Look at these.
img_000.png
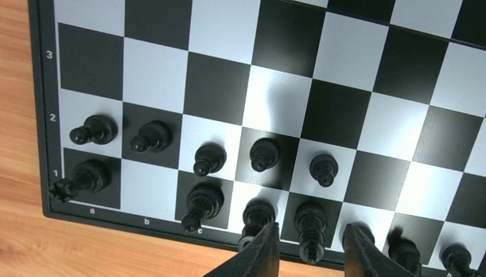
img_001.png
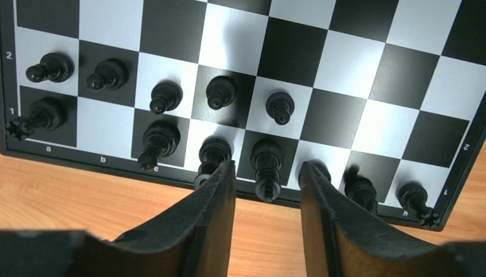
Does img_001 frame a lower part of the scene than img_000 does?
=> Yes
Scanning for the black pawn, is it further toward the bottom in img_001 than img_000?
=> No
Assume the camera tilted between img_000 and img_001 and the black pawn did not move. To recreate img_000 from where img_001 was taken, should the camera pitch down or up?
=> Up
